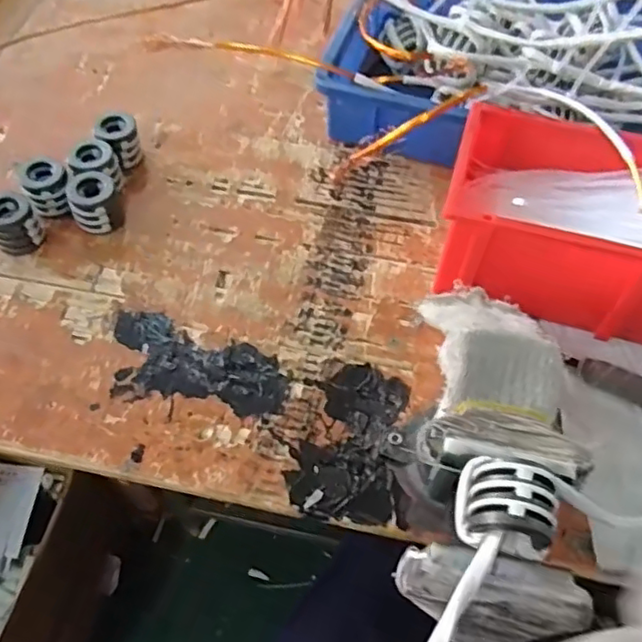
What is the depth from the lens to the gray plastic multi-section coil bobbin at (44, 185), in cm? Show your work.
Edge pixels: (44, 158), (44, 219)
Physical size parallel to the image plane ≈ 6.2 cm
Apparent size = 219 - 158 = 61 px
Focal length ≈ 620 px
Depth = focal length × physical size / apparent size = 620 × 6.2 / 61 = 63.0 cm
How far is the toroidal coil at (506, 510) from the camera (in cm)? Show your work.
Edge pixels: (454, 504), (559, 504)
Physical size parallel to the image plane ≈ 6.1 cm
Apparent size = 559 - 454 = 105 px
Depth = focal length × physical size / apparent size = 620 × 6.1 / 105 = 36.0 cm
